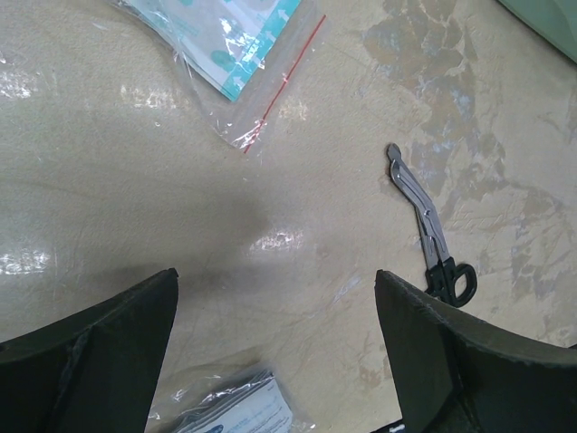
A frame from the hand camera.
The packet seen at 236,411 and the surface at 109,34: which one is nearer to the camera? The surface at 109,34.
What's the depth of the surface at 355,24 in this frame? About 19.5 centimeters.
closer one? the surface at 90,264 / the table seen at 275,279 The surface at 90,264.
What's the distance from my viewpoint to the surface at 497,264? About 29.1 centimeters.
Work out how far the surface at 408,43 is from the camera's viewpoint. About 21.3 centimeters.
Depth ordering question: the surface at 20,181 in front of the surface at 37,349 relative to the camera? Nope.
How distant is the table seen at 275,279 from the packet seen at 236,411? About 7.2 centimeters.
